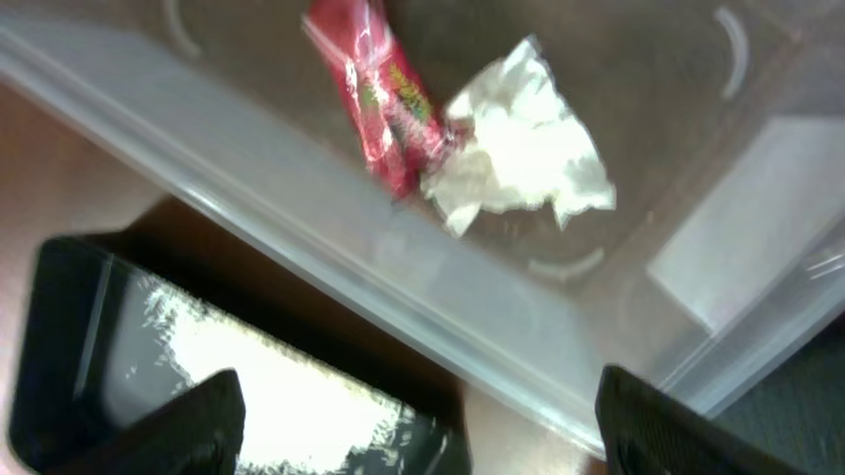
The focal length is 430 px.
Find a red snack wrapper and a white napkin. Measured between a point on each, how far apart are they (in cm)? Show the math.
Red snack wrapper: pixel (405, 137), depth: about 18.8 cm
White napkin: pixel (526, 164), depth: about 18.5 cm
Offset across the image: about 5.3 cm
Depth offset = 18.8 - 18.5 = 0.3 cm
Total distance = sqrt(offset across the image^2 + depth offset^2) = sqrt(5.3^2 + 0.3^2) = 5.3 cm
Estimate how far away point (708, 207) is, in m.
0.18
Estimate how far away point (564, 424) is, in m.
0.14
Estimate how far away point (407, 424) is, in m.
0.27
